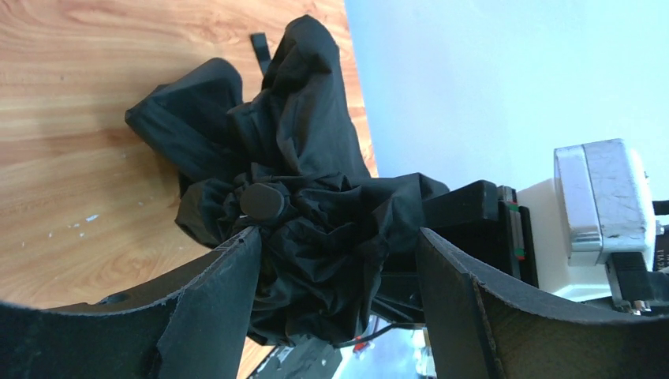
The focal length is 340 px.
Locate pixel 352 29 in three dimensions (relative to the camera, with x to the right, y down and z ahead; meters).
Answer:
(0.025, -0.360, 0.747)

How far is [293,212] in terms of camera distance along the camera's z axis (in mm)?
143

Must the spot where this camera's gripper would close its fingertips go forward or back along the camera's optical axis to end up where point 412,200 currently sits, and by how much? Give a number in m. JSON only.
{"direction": "forward", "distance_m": 0.029}

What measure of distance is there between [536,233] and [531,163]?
58.7cm

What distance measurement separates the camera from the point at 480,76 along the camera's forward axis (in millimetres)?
671

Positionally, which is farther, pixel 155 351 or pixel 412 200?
pixel 412 200

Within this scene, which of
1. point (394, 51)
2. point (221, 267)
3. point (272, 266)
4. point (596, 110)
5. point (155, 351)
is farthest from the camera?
point (394, 51)

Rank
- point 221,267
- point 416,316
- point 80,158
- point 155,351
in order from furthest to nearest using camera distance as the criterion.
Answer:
1. point 80,158
2. point 416,316
3. point 221,267
4. point 155,351

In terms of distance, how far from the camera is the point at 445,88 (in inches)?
27.71

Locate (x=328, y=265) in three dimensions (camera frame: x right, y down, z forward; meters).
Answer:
(-0.005, 0.030, 0.143)

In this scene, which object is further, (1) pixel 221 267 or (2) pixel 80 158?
(2) pixel 80 158

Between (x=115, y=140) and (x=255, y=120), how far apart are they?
0.492 ft

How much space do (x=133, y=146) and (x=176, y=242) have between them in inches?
3.50

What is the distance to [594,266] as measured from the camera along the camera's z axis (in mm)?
137

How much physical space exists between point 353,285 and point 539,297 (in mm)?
80

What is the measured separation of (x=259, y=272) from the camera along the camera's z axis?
143 mm

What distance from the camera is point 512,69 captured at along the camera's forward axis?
0.645 metres

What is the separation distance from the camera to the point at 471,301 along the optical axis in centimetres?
8.7

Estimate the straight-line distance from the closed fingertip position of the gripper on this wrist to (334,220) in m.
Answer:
0.006

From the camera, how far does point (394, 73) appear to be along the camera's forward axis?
0.738 meters

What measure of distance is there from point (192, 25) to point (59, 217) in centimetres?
22.2

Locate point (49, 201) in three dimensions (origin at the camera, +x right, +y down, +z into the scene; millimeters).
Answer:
(-193, 6, 222)

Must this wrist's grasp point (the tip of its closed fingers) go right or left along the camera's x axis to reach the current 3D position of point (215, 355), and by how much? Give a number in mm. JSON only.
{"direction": "left", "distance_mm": 33}

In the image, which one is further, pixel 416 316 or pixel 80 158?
pixel 80 158

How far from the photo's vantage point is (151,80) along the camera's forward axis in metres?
0.296

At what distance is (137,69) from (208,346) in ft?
0.922

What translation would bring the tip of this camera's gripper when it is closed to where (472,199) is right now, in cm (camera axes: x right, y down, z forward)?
(6.9, -1.4, 2.5)
